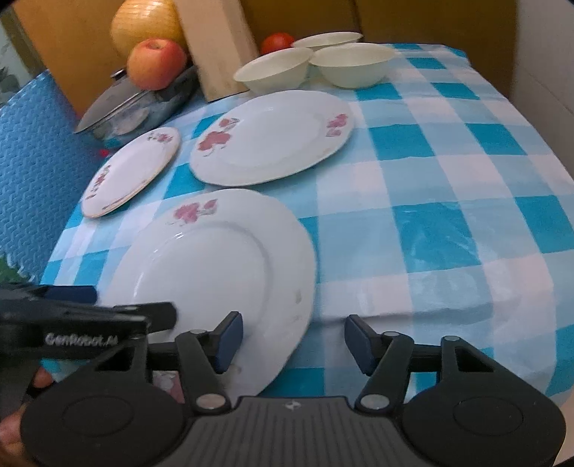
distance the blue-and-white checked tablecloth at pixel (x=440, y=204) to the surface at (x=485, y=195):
45 mm
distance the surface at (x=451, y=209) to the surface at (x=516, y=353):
116 mm
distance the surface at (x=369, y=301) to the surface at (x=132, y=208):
279 mm
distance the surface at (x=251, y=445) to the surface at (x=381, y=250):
160 mm
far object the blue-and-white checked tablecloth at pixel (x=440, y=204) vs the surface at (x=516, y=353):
the blue-and-white checked tablecloth at pixel (x=440, y=204)
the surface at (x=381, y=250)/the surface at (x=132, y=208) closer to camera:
the surface at (x=381, y=250)
